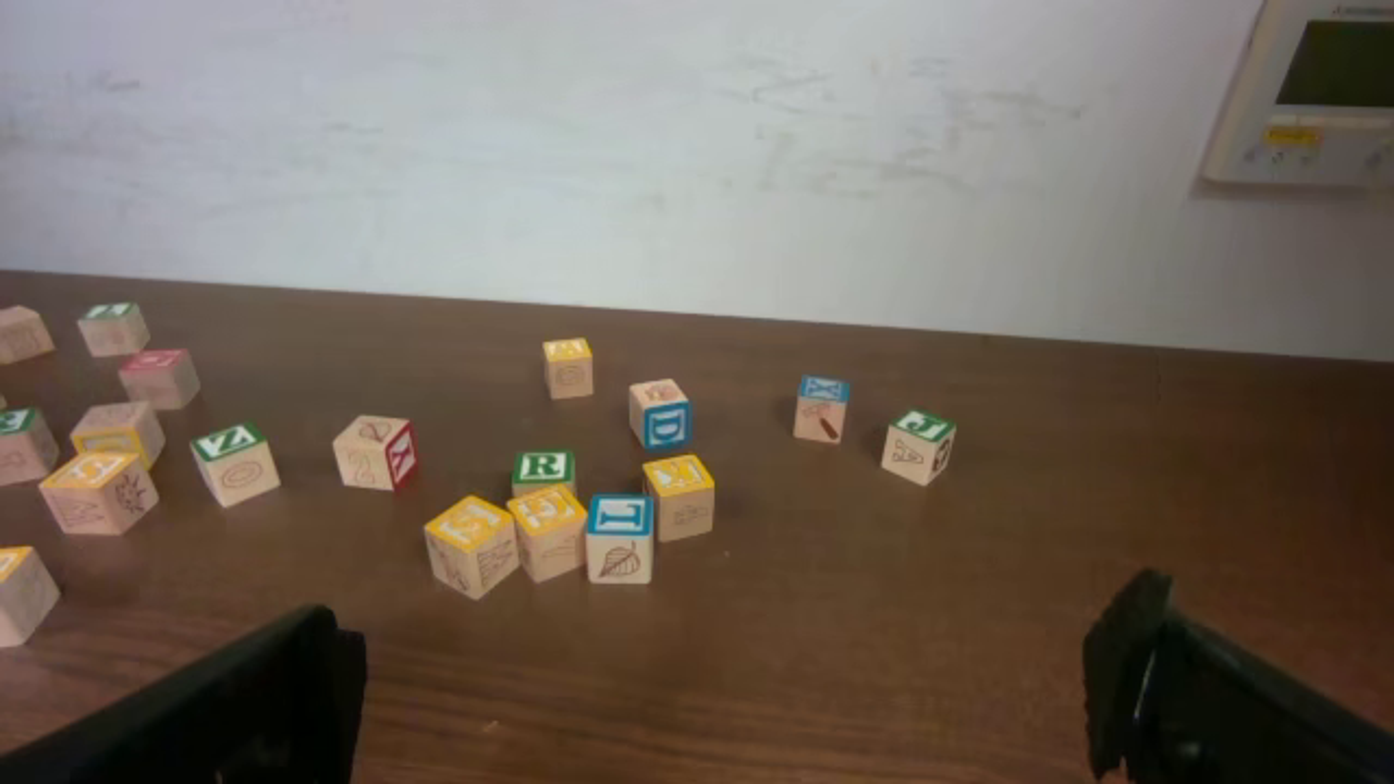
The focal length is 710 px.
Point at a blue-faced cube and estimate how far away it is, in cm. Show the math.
Pixel: (661, 406)
Opposite edges: (661, 382), (661, 447)
Size in the image = 447 - 382 = 65 px
Real size ≈ 4.1 cm
Depth = focal length * real size / size in the image = 710 * 4.1 / 65 = 44.8 cm
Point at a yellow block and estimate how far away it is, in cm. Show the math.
Pixel: (471, 521)
Opposite edges: (445, 541), (494, 506)
Size in the image = sqrt((494 - 445)^2 + (541 - 506)^2) = 60 px
Real size ≈ 2.8 cm
Depth = focal length * real size / size in the image = 710 * 2.8 / 60 = 33.1 cm
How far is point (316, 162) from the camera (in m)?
0.61
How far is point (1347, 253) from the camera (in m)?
0.57
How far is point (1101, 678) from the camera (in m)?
0.09
